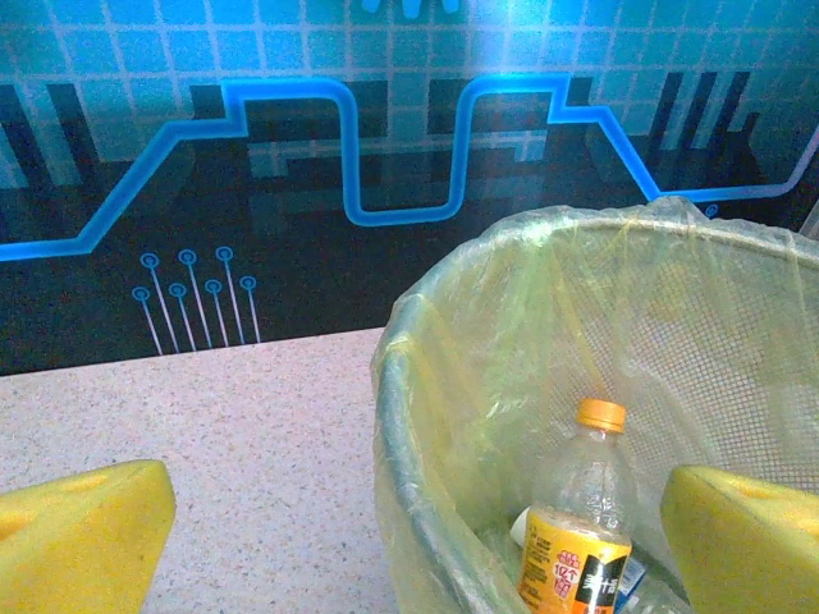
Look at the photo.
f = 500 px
Which direction, right or left, takes the gripper closer to the bottle at (584, 493)?
1. right
2. left
1

Quick one: is the bin at (663, 310) right or left of the gripper in the frame?
1. right
2. left
1

Considering only up and down in the image, which one takes the gripper toward the bottle at (584, 493)?
1. down
2. up
1

Tell me whether the bin at (663, 310) needs to go down or up in the image to reach the bottle at (584, 493).
1. down
2. up
1

Is it true that advancing the gripper 4 inches would make its fingertips overshoot the bin at (663, 310)?
1. No
2. Yes
1

